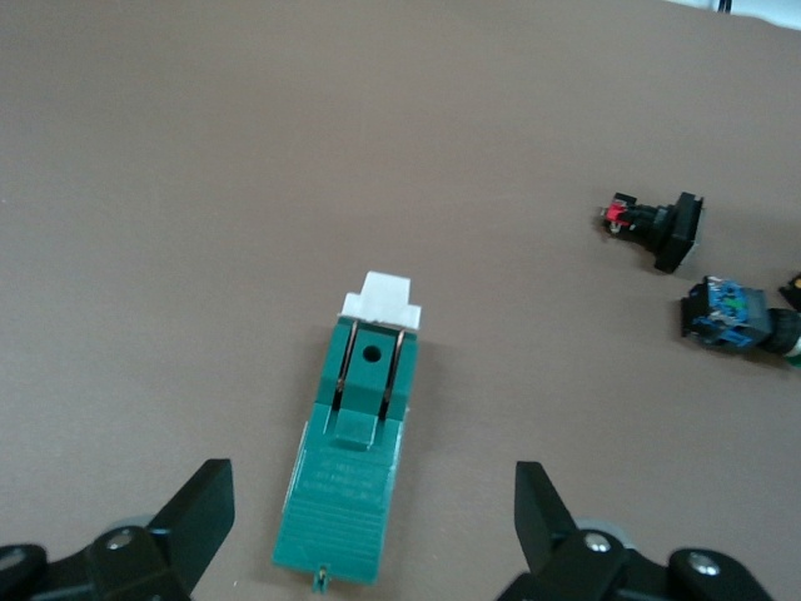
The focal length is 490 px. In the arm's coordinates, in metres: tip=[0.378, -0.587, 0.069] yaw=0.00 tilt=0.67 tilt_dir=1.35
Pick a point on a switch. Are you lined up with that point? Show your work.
Switch: at (357, 452)
Spot straight below the gripper: (362, 512)
Offset right in the image ≈ -0.003 m
Offset up in the image ≈ 0.024 m
Image right, in the arm's axes = (cos(yaw), sin(yaw)) = (cos(0.00), sin(0.00)) = (1.000, 0.000)
Image up, in the arm's axes = (-sin(yaw), cos(yaw)) = (0.000, 1.000)
Move = offset right × image right + offset up × image up = -0.003 × (1.000, 0.000) + 0.024 × (0.000, 1.000) = (-0.003, 0.024) m
New position = tip + move = (0.378, -0.587) + (-0.003, 0.024) = (0.375, -0.563) m
Length of the move = √((-0.003)² + 0.024²) = 0.024 m
Lined up (within 0.02 m)? 0.024 ≥ 0.02, so no
